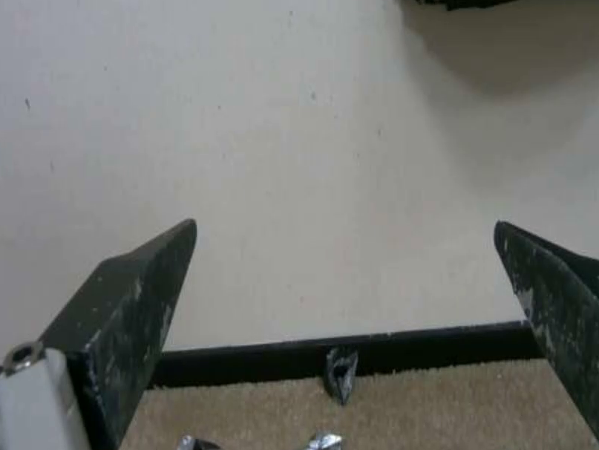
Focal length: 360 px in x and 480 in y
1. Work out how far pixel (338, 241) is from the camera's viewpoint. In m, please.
About 0.485 m
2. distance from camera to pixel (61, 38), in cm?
About 39.6 cm
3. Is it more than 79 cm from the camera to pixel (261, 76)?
No
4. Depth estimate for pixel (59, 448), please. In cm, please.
About 6.4 cm
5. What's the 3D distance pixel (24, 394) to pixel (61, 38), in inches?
About 16.6 in
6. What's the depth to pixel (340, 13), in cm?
About 37.9 cm
